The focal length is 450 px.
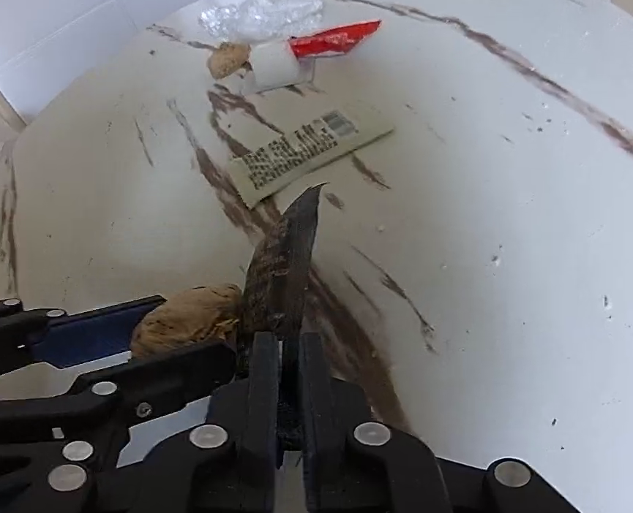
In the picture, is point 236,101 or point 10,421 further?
point 236,101

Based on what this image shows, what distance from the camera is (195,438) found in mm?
74

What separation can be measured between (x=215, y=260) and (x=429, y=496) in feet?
0.460

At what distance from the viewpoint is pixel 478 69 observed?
0.215 meters

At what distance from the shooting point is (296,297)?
130mm

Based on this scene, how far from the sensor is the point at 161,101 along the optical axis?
0.288m

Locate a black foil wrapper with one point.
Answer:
(284,253)

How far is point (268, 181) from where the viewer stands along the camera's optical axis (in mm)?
203

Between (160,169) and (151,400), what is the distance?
157 millimetres

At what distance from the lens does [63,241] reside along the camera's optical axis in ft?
0.742

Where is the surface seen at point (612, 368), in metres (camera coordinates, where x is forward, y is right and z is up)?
(0.115, 0.091, -0.035)

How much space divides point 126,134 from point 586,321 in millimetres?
280

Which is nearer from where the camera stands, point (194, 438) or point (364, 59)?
point (194, 438)

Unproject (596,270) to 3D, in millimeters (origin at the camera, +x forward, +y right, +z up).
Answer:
(135, 97, -6)

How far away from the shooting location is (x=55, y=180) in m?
0.270

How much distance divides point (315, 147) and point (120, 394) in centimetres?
14.5

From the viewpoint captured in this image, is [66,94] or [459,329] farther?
[66,94]

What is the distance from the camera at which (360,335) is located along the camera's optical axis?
14.8 cm
